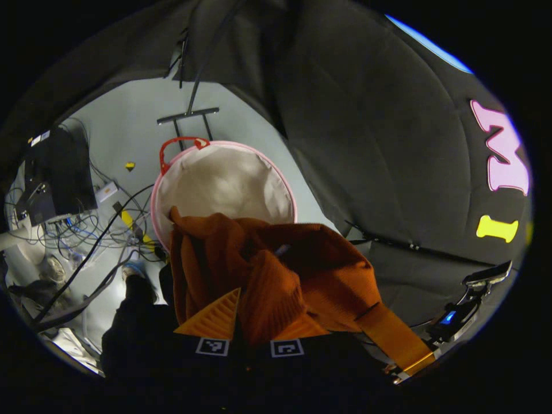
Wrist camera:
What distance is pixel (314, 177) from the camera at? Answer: 97.9 cm
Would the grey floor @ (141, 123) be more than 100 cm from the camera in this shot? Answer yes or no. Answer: no
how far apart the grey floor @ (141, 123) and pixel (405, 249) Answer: 153.7 cm
